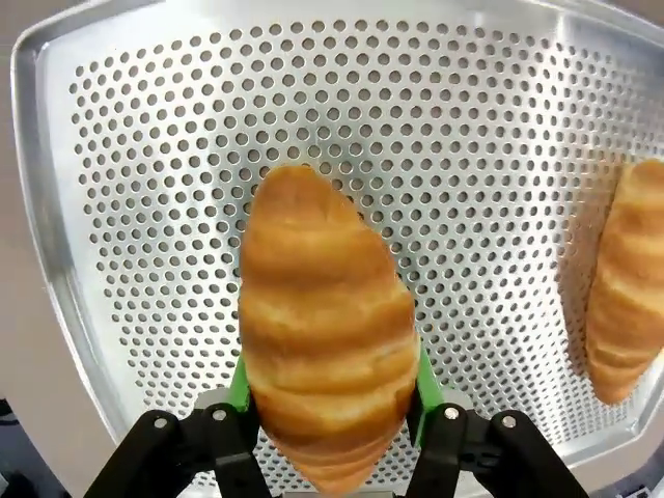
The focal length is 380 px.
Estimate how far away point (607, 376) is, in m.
0.161
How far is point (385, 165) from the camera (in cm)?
14.6
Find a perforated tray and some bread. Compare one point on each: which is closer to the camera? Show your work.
Perforated tray: at (478, 125), depth: about 13.8 cm
Bread: at (330, 342), depth: about 10.2 cm
Depths: 10.2 < 13.8
Answer: bread
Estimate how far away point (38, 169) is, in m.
0.133
